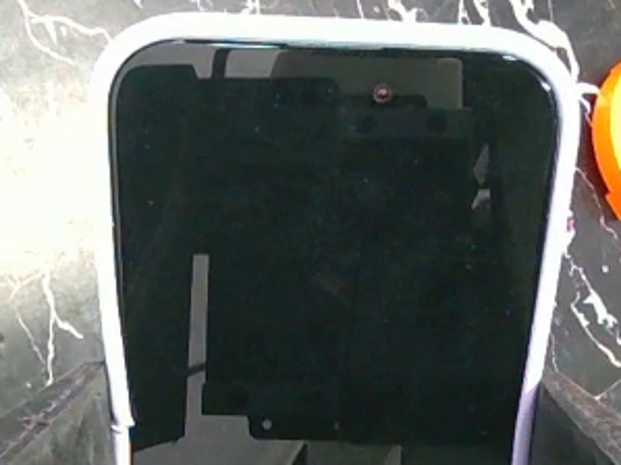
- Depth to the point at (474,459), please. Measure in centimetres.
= 13.7
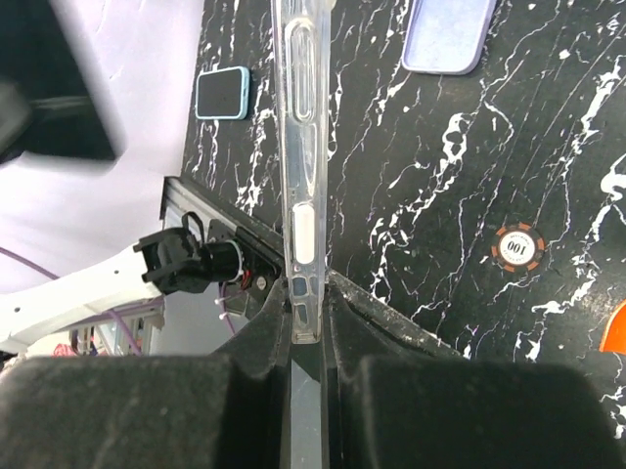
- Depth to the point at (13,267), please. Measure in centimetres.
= 68.4
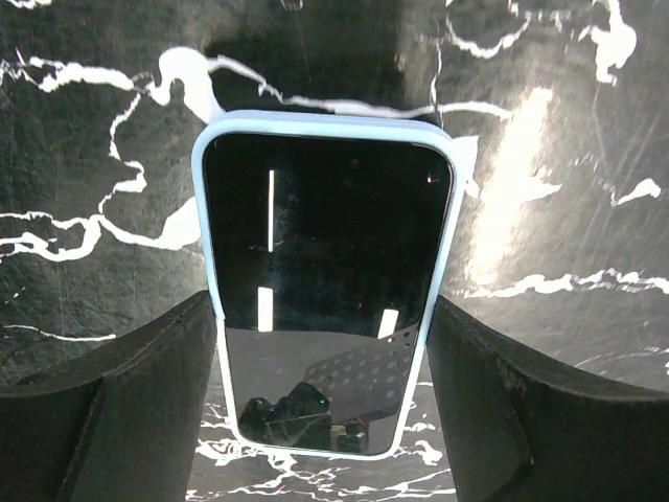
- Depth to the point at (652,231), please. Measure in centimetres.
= 13.5
